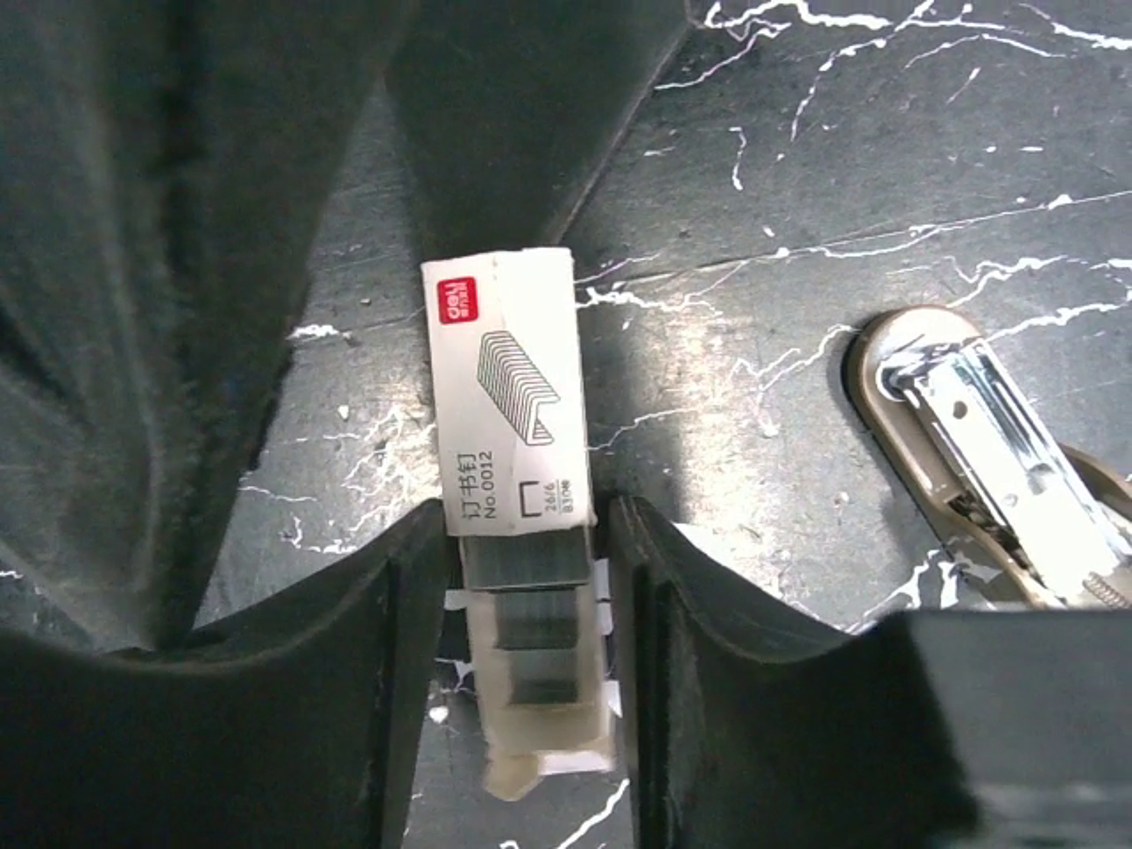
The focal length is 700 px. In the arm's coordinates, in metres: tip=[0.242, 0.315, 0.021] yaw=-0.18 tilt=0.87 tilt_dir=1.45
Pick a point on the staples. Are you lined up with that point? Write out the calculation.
Staples: at (499, 391)
Where the gripper would land, going straight down: (529, 509)
Gap right in the image ≈ -0.004 m
Gap up in the image ≈ 0.024 m
Image right, in the arm's axes = (cos(yaw), sin(yaw)) = (cos(-0.18), sin(-0.18)) = (0.984, -0.179)
Image up, in the arm's axes = (-sin(yaw), cos(yaw)) = (0.179, 0.984)
Move = gap right × image right + gap up × image up = -0.004 × (0.984, -0.179) + 0.024 × (0.179, 0.984) = (0.000, 0.024) m
New position = tip + move = (0.242, 0.315) + (0.000, 0.024) = (0.242, 0.339) m
Length of the move = √(0.000² + 0.024²) = 0.024 m
Lined up (within 0.02 m)? 0.024 ≥ 0.02, so no
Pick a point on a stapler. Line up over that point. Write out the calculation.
Stapler: at (991, 467)
Where the gripper would land, going straight down: (529, 509)
Gap right in the image ≈ 0.090 m
Gap up in the image ≈ 0.010 m
Image right, in the arm's axes = (cos(yaw), sin(yaw)) = (cos(-0.18), sin(-0.18)) = (0.984, -0.179)
Image up, in the arm's axes = (-sin(yaw), cos(yaw)) = (0.179, 0.984)
Move = gap right × image right + gap up × image up = 0.090 × (0.984, -0.179) + 0.010 × (0.179, 0.984) = (0.090, -0.006) m
New position = tip + move = (0.242, 0.315) + (0.090, -0.006) = (0.332, 0.309) m
Length of the move = √(0.090² + (-0.006)²) = 0.090 m
Lined up to begin with (within 0.02 m)? 0.090 ≥ 0.02, so no
